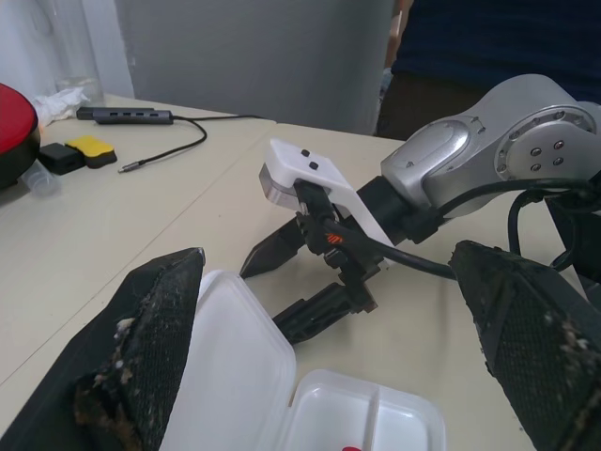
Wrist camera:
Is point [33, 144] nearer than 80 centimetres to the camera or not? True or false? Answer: true
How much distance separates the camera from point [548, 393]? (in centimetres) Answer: approx. 6.5 centimetres
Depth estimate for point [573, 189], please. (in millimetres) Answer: approx. 217 millimetres
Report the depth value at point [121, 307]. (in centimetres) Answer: approx. 6.7 centimetres
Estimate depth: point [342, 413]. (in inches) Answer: approx. 8.9 inches
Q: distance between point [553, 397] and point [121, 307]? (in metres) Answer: approx. 0.078 metres
